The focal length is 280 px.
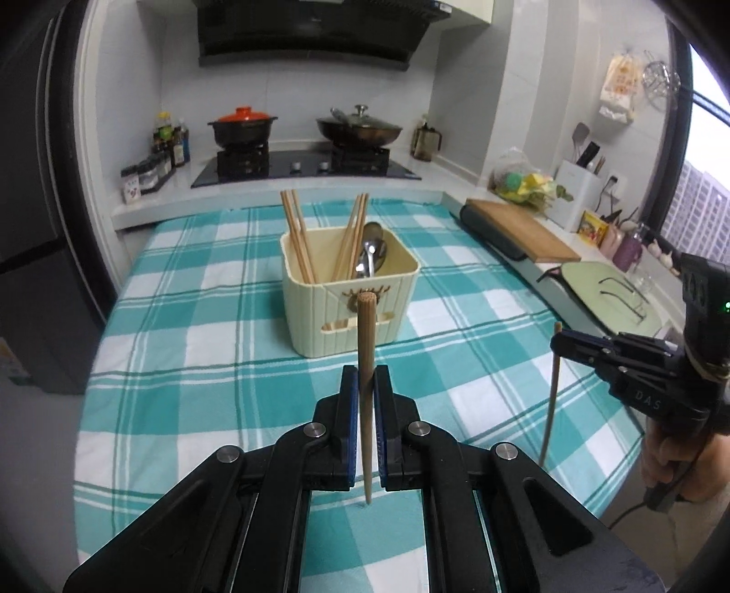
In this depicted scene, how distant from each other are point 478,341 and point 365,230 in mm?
251

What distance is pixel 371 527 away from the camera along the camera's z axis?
212 mm

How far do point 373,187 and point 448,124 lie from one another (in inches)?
25.25

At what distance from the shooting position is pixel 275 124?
1015 millimetres

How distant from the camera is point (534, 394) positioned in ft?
1.16

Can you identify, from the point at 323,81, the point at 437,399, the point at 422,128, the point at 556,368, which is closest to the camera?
the point at 556,368

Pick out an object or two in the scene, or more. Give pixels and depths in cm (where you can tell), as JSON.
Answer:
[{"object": "wooden chopstick", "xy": [365, 346]}, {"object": "orange-lidded pot", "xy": [241, 125], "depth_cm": 70.6}, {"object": "lidded wok", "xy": [360, 125], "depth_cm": 77.9}, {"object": "wooden cutting board", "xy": [520, 228], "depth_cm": 63.4}, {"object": "teal-and-white checked cloth", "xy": [191, 319], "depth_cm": 38.3}, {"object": "green mat", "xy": [612, 296]}]

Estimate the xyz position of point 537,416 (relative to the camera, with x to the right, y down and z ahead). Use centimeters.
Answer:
(25.0, 16.4, 32.3)

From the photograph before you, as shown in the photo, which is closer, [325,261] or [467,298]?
[325,261]

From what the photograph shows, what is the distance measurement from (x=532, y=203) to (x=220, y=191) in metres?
1.02

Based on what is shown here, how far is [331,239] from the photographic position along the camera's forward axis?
0.40 metres

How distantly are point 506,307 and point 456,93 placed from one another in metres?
1.01

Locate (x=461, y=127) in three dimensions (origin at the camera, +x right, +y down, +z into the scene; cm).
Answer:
(41.4, -73.2, 96.5)

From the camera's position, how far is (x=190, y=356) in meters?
0.33

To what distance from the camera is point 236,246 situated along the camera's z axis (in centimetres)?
55.1

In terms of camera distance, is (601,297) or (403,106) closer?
(601,297)

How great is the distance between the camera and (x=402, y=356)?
15.36 inches

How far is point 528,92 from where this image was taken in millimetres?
712
